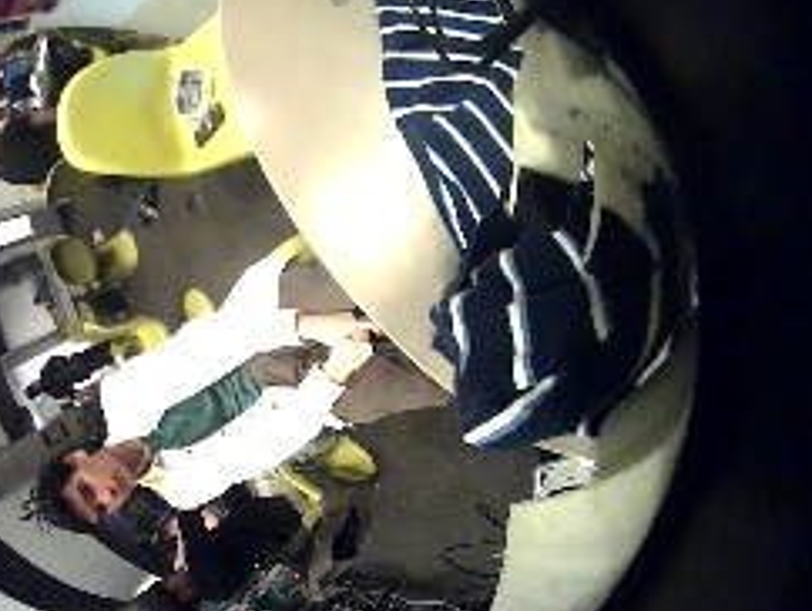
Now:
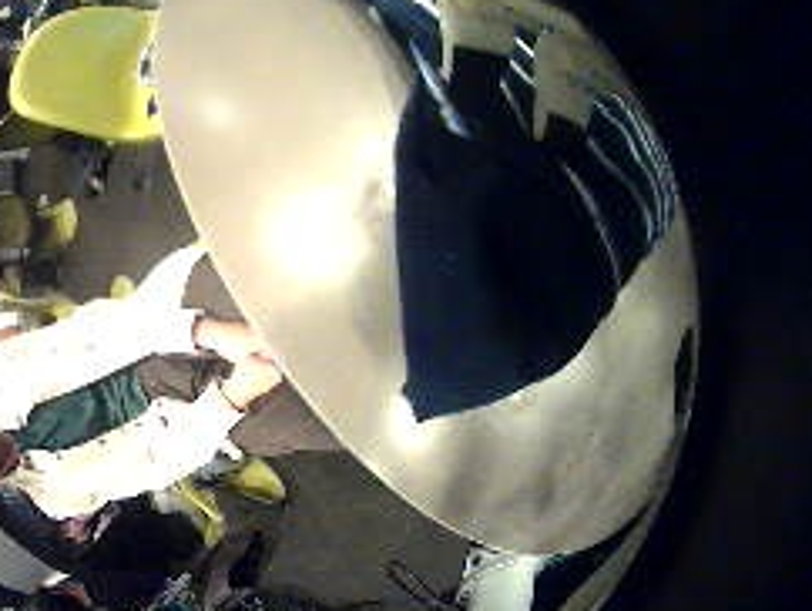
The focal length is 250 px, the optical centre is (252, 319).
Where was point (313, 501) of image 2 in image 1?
[402, 473]
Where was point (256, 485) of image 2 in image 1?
[346, 463]
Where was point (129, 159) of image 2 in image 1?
[178, 187]
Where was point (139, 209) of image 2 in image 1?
[196, 231]
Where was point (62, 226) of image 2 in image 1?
[122, 257]
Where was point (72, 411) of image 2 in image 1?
[194, 411]
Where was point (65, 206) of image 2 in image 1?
[121, 239]
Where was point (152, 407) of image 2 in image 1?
[263, 397]
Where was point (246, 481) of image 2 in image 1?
[337, 461]
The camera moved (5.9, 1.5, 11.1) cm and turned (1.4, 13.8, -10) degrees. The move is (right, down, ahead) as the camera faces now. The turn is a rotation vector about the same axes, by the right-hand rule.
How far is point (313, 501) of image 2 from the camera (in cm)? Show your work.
In image 1: (402, 473)
Lens distortion: too large to triangulate
Estimated depth ≈ 120.1 cm
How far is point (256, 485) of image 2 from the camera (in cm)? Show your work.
In image 1: (346, 463)
Lens distortion: too large to triangulate
Estimated depth ≈ 128.0 cm
